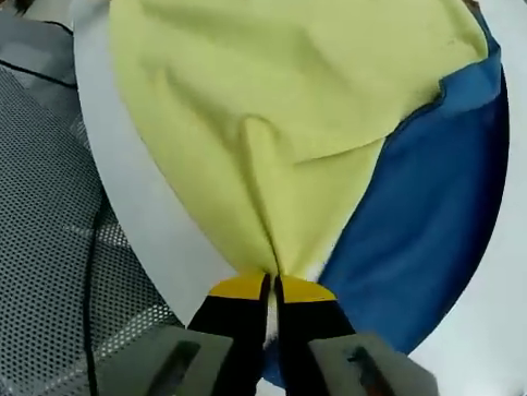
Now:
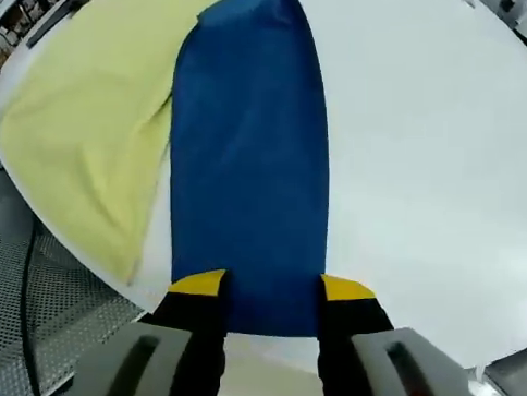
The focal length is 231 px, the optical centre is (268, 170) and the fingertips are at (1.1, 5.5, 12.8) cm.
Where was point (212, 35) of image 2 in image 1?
[441, 119]
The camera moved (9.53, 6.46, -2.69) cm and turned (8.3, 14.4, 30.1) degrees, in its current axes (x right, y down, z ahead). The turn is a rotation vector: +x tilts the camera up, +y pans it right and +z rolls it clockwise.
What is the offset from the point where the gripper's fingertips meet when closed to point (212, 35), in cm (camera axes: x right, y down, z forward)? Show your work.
In image 1: (441, 119)
Lens distortion: too large to triangulate
Estimated depth ~ 16.0 cm
Right of the camera ~ -4.5 cm
Down from the camera ~ -11.0 cm
From the fingertips = (right, down, depth) - fingertips = (-4.5, -11.0, 16.0) - (1.1, 5.5, 12.8) = (-5.6, -16.5, 3.2) cm
Between the fingers? no
